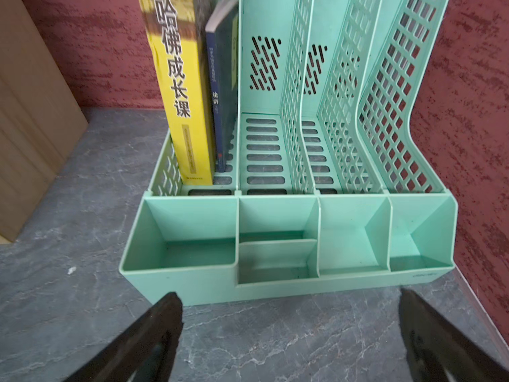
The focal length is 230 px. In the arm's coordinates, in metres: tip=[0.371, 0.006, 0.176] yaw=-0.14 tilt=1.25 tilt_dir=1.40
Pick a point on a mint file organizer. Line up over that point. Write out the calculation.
Mint file organizer: pixel (184, 279)
Spot straight below the gripper: (266, 368)
Error right in the image ~ -0.074 m
Error up in the image ~ 0.042 m
Image right, in the arm's axes = (cos(yaw), sin(yaw)) = (cos(-0.14), sin(-0.14)) = (0.990, -0.140)
Image up, in the arm's axes = (-sin(yaw), cos(yaw)) = (0.140, 0.990)
Move = error right * image right + error up * image up = -0.074 * (0.990, -0.140) + 0.042 * (0.140, 0.990) = (-0.067, 0.052) m
Target = tip + move = (0.371, 0.006) + (-0.067, 0.052) = (0.304, 0.058) m
Distance to move = sqrt((-0.067)**2 + 0.052**2) = 0.085 m
Lined up already (within 0.02 m)? 0.085 >= 0.02, so no
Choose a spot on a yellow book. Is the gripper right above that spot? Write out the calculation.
Yellow book: pixel (177, 82)
Spot straight below the gripper: (266, 368)
Error right in the image ~ -0.108 m
Error up in the image ~ 0.179 m
Image right, in the arm's axes = (cos(yaw), sin(yaw)) = (cos(-0.14), sin(-0.14)) = (0.990, -0.140)
Image up, in the arm's axes = (-sin(yaw), cos(yaw)) = (0.140, 0.990)
Move = error right * image right + error up * image up = -0.108 * (0.990, -0.140) + 0.179 * (0.140, 0.990) = (-0.082, 0.192) m
Target = tip + move = (0.371, 0.006) + (-0.082, 0.192) = (0.289, 0.198) m
Distance to move = sqrt((-0.082)**2 + 0.192**2) = 0.209 m
Lined up (within 0.02 m)? 0.209 >= 0.02, so no
